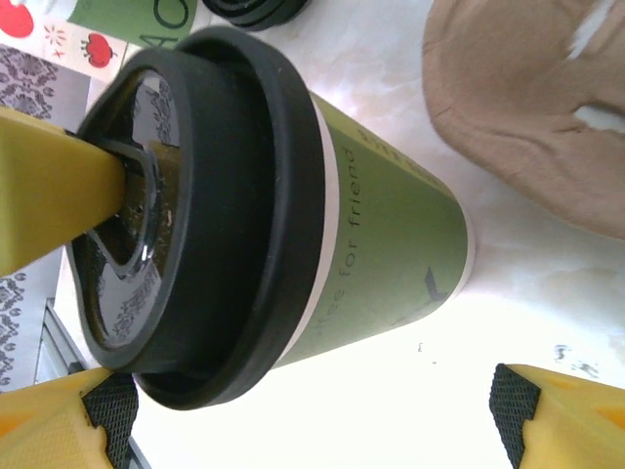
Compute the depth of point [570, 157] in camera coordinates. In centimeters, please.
Approximately 10 centimeters

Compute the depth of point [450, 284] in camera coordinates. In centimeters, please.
Approximately 13 centimeters

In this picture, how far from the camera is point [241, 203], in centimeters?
Approximately 7 centimeters

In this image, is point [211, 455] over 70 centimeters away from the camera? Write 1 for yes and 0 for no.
0

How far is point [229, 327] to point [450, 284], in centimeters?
Approximately 9 centimeters

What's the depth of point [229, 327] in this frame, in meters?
Approximately 0.07 meters

